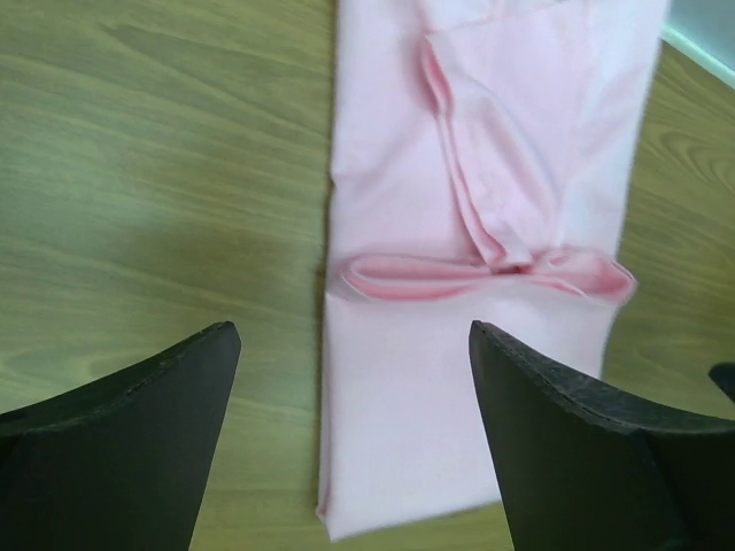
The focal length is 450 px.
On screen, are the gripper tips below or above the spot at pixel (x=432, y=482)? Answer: above
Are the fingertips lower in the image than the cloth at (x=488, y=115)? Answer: yes
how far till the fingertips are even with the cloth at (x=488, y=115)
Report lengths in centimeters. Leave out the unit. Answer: 17.5
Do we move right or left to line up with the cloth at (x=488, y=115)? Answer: right
